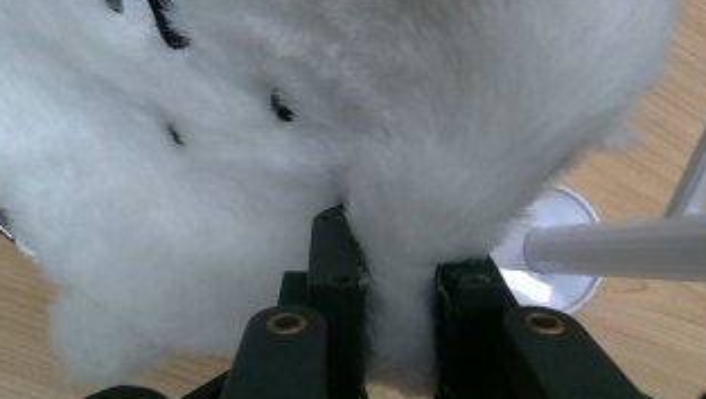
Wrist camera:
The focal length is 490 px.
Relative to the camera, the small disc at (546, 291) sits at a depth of 208 mm.
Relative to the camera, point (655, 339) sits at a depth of 233 mm.
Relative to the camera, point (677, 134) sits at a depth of 246 mm.
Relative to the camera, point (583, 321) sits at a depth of 225 mm.
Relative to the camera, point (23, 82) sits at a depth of 107 mm.
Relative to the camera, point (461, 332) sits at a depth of 78 mm.
